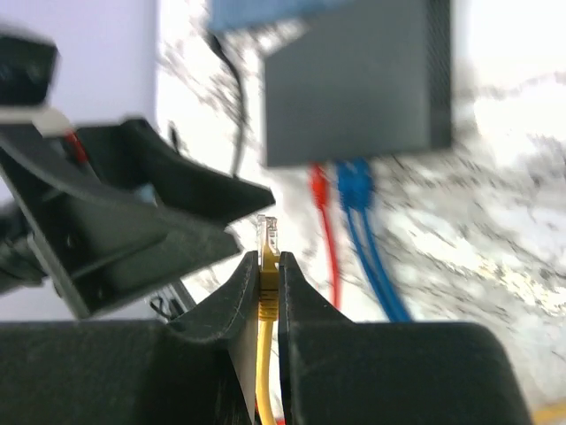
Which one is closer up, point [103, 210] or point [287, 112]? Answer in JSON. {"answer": "point [103, 210]"}
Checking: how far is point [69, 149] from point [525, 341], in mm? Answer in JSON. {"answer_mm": 267}
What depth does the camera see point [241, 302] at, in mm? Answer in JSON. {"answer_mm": 90}
